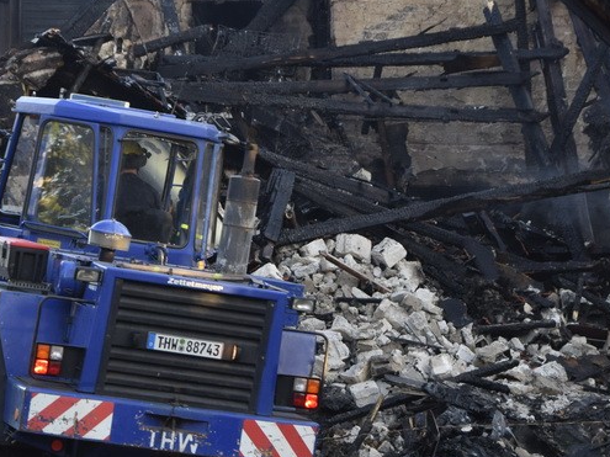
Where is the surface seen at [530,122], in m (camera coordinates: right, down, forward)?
(3.15, -1.48, 19.03)

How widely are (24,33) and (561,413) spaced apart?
65.3ft

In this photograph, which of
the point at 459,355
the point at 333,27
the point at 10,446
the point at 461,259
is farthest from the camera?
the point at 333,27

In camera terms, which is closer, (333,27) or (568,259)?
(568,259)

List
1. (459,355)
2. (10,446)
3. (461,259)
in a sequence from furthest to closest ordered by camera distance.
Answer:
(461,259), (459,355), (10,446)

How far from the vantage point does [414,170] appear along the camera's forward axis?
20393mm

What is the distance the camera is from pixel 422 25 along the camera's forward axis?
2121 centimetres

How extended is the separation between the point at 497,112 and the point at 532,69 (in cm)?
185

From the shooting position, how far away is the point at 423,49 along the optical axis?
2093cm

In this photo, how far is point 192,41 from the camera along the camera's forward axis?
1884 cm

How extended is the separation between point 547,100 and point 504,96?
1.87 meters

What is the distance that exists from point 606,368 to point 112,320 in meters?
7.04

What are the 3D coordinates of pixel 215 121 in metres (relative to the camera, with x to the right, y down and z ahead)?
(-0.68, -0.82, 10.29)

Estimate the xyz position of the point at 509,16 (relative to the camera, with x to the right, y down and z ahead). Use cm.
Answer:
(319, -330, 2111)

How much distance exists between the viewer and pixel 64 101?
360 inches

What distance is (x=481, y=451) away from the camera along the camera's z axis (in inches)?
413

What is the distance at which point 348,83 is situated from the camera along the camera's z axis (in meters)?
18.0

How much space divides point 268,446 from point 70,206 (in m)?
2.22

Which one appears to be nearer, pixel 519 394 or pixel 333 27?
pixel 519 394

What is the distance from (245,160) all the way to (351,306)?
580cm

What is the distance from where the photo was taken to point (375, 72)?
62.6ft

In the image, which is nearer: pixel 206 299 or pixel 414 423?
pixel 206 299

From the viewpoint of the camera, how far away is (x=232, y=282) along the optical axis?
846 centimetres
